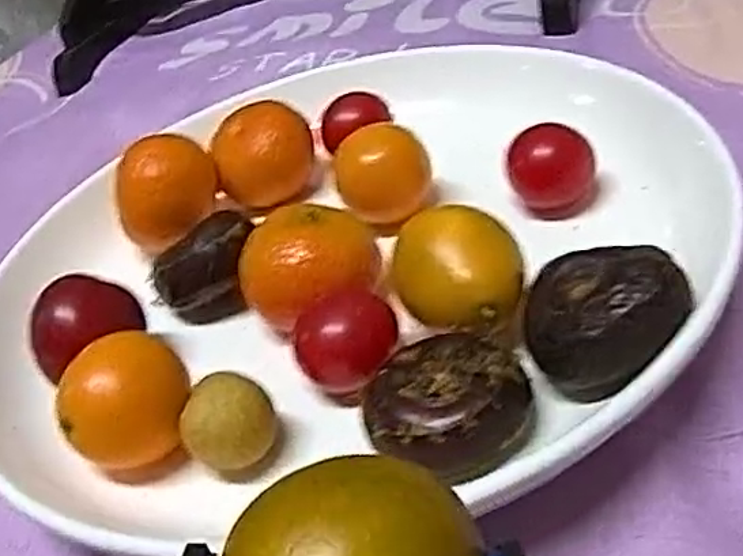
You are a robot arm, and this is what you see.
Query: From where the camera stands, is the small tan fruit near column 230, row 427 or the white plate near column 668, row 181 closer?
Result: the small tan fruit
